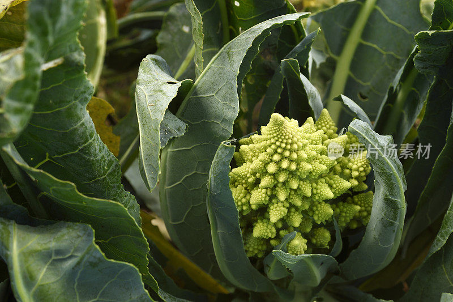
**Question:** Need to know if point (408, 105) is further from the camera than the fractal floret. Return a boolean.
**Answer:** true

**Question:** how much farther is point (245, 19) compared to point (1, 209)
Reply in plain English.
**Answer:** Taking point (1, 209) as the reference, point (245, 19) is farther away by 11.6 cm.

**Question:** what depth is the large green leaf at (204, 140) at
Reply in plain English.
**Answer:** The large green leaf at (204, 140) appears at a camera distance of 55.8 cm.

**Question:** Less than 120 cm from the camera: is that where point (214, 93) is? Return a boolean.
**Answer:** true

